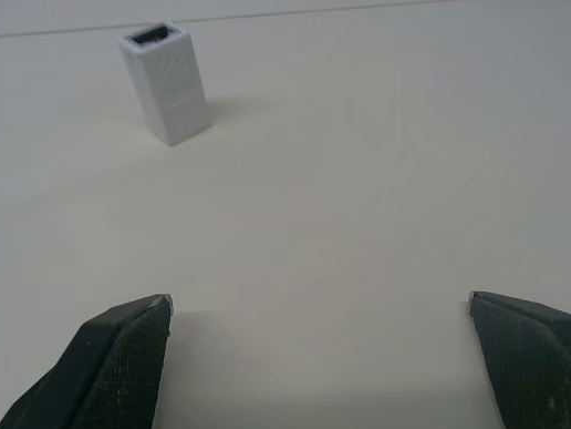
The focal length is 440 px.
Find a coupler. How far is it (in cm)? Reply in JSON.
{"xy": [165, 85], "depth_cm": 14.1}
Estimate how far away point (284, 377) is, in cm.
9.5
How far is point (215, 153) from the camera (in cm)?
15.2
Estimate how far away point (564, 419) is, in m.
0.066
